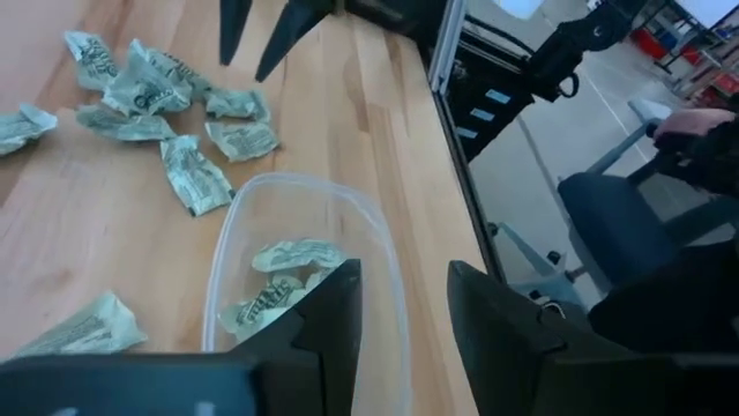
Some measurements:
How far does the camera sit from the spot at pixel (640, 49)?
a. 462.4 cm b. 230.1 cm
a
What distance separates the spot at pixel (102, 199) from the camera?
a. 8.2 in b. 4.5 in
a
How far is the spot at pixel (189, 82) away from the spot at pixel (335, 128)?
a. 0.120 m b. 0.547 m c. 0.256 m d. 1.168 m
a
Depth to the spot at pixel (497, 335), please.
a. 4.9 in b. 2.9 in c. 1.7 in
b
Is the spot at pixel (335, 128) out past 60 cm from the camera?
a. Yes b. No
b
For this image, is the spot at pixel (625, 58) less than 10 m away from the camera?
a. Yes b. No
a
